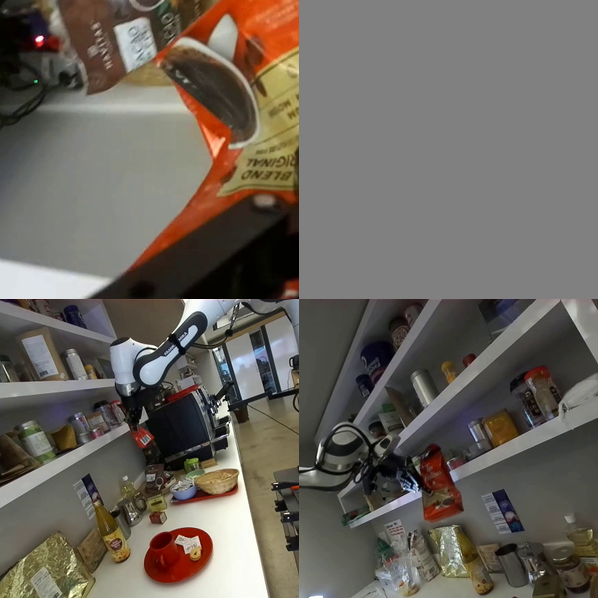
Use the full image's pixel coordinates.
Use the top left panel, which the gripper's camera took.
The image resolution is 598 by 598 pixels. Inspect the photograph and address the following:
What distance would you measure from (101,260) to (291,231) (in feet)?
1.71

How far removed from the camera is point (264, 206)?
4.58 inches

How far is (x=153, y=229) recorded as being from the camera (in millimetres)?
618

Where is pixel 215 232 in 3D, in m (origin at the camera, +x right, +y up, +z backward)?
(0.014, -0.018, -0.110)

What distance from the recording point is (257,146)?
0.557ft

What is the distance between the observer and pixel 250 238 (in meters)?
0.11

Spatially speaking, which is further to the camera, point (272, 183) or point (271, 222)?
point (272, 183)

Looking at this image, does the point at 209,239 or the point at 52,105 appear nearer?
the point at 209,239

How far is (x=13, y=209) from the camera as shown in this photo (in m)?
0.75

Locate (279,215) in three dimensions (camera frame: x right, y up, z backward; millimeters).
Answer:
(30, -15, -114)

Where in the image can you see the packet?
[276,49]

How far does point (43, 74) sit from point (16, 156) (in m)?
0.14

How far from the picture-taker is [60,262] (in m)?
0.65

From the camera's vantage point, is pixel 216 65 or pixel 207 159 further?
pixel 207 159

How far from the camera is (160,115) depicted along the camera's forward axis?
0.75 metres

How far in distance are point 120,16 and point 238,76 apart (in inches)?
18.65

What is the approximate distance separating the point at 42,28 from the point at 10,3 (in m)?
0.06

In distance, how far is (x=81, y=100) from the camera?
2.774ft
